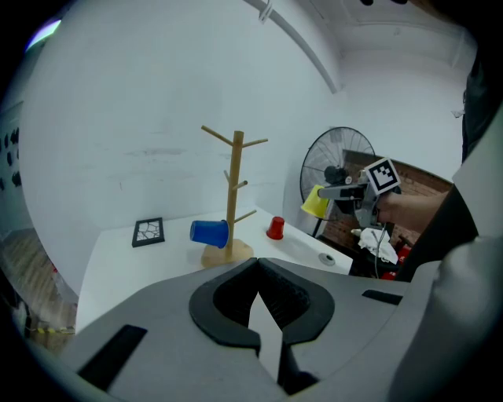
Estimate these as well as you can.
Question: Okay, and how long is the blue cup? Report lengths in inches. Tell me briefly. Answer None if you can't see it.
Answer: around 3 inches

